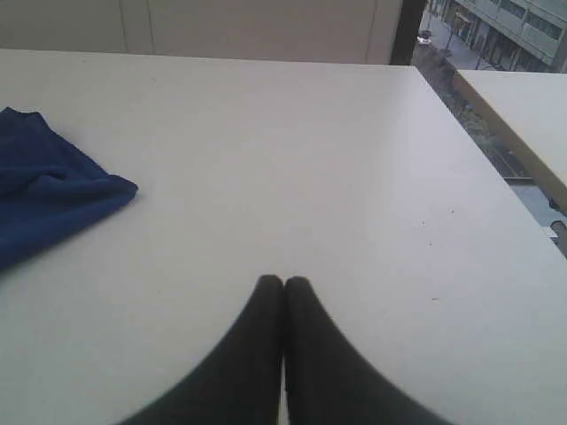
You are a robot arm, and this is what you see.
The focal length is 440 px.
Input: The point at 168,248 is how far from the camera (mm)?
Output: approx. 344 millimeters
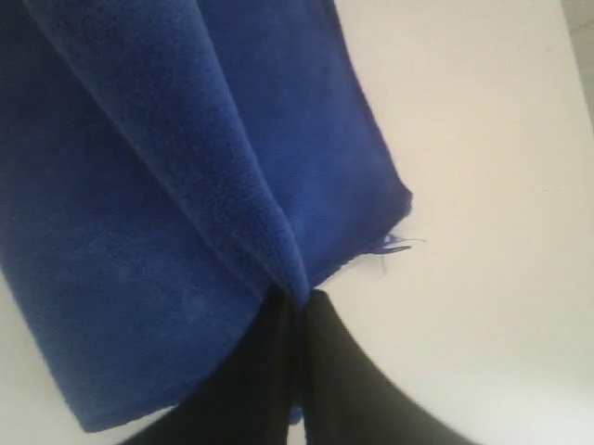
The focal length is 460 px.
Input: The point at 64,122 is how far from the camera (mm)?
Output: approx. 177 millimeters
